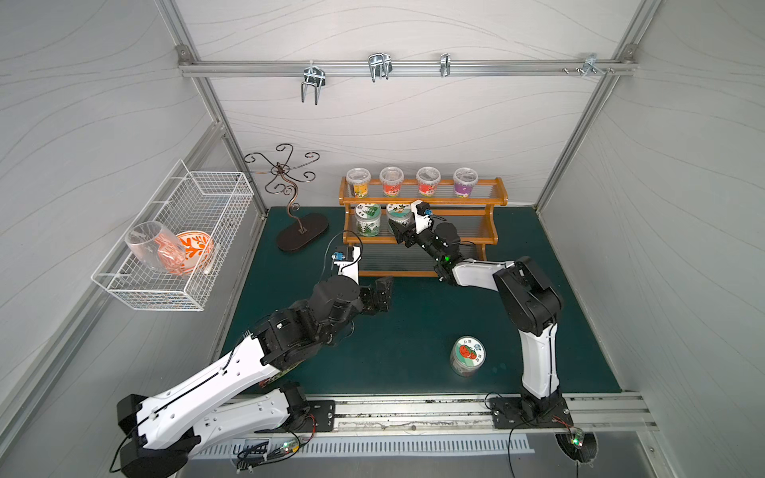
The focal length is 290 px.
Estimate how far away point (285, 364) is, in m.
0.45
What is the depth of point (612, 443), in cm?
71.9
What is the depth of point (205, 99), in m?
0.89
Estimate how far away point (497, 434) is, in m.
0.73
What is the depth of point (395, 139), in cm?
103.0
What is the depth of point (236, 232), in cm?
73.8
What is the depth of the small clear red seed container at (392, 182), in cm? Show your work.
Real span: about 9.0 cm
Edge pixels: (392, 166), (392, 197)
Span in pixels = 197 - 166 = 31 px
Distance = focal length * real span / span in pixels = 290 * 9.0 / 31 = 84.2 cm
